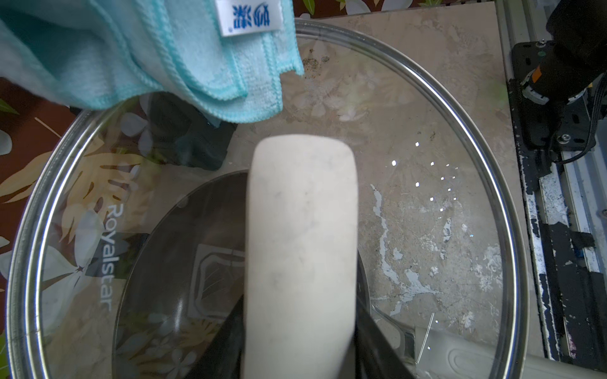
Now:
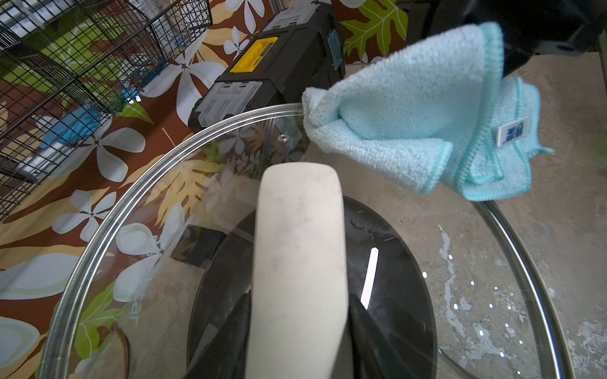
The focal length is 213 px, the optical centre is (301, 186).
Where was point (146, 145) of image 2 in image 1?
[13, 143]
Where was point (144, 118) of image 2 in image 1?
[3, 109]
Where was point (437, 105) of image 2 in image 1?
moved
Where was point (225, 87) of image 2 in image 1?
hidden
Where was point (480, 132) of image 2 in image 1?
moved
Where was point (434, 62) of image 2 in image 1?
moved
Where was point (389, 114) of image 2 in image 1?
moved
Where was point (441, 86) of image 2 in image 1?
moved
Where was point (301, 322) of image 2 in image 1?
moved
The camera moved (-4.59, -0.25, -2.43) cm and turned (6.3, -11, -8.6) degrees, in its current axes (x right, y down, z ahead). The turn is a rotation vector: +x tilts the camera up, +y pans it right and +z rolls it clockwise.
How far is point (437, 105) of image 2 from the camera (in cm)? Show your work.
Match in image 1: it moved, so can't triangulate
Estimated depth: about 11.0 cm
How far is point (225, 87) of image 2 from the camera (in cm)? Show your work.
Match in image 1: hidden, so can't triangulate
Estimated depth: about 42.7 cm
